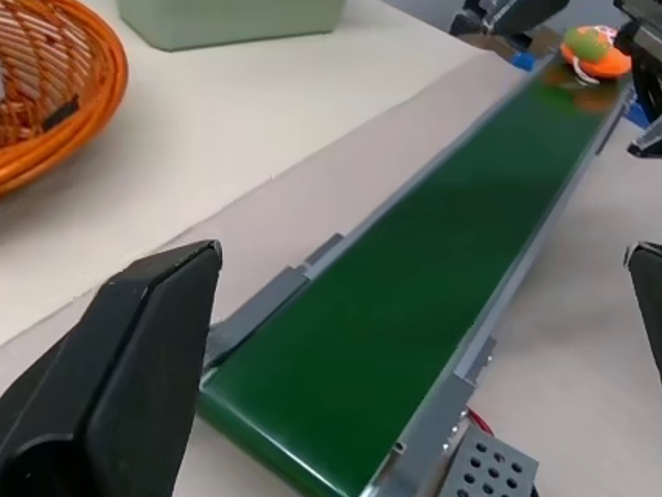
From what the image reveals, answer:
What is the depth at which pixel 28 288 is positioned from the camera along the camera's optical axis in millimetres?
345

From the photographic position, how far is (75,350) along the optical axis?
0.223 ft

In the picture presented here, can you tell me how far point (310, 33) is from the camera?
68.3 centimetres

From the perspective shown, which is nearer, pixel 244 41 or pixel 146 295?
pixel 146 295

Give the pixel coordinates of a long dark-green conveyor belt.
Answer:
(403, 314)

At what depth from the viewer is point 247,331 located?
0.252 meters

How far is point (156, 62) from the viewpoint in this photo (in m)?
0.567

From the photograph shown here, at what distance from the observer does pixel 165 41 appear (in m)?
0.566

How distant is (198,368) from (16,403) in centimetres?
3.1

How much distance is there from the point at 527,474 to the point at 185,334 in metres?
0.253

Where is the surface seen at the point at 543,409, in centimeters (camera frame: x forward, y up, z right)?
(33.7, -9.0, 11.8)

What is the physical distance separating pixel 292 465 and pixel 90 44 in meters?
0.350

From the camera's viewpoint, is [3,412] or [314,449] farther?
[314,449]

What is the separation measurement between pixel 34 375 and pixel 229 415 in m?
0.170

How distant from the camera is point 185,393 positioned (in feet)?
0.282

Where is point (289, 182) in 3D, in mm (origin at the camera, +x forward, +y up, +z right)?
(468, 51, -31)

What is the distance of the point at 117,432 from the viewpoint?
0.214ft
